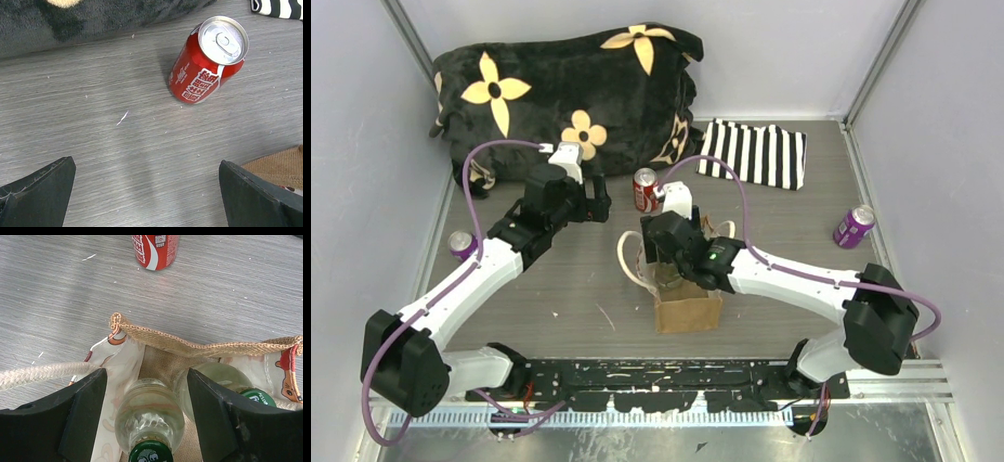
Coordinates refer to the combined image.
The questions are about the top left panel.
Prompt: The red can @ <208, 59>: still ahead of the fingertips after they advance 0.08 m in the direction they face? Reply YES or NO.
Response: YES

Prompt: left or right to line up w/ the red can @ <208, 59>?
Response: right

